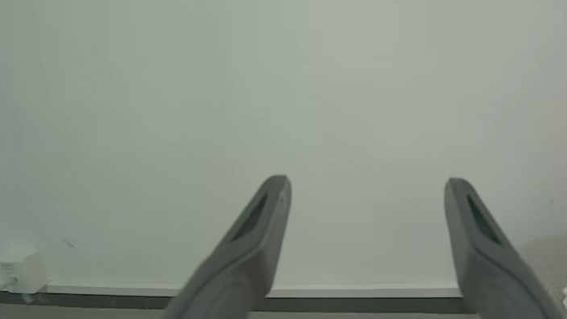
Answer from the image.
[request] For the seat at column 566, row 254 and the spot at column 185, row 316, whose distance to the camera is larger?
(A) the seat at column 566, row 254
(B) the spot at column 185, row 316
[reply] A
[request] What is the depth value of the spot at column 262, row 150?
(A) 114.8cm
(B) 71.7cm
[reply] B
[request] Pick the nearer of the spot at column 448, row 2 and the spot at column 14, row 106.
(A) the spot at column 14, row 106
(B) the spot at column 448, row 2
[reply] B
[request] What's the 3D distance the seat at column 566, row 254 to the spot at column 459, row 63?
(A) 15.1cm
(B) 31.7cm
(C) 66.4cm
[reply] B
